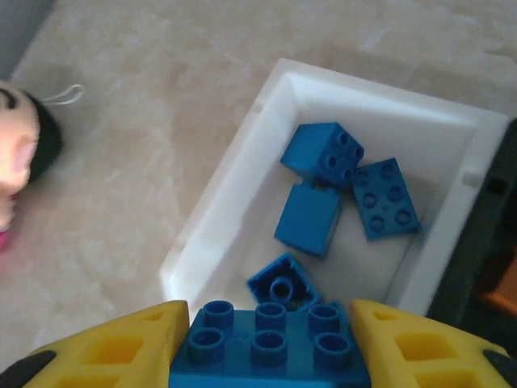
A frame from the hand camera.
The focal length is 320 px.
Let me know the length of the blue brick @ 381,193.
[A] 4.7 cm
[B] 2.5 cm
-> A
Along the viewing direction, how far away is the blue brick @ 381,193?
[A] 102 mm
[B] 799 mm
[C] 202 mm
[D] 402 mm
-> C
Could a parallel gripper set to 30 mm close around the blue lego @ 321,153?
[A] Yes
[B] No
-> B
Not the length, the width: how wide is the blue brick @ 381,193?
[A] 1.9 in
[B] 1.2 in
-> B
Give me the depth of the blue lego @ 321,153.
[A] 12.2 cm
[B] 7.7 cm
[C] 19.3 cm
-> C
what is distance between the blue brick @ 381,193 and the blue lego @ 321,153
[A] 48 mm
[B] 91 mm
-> A
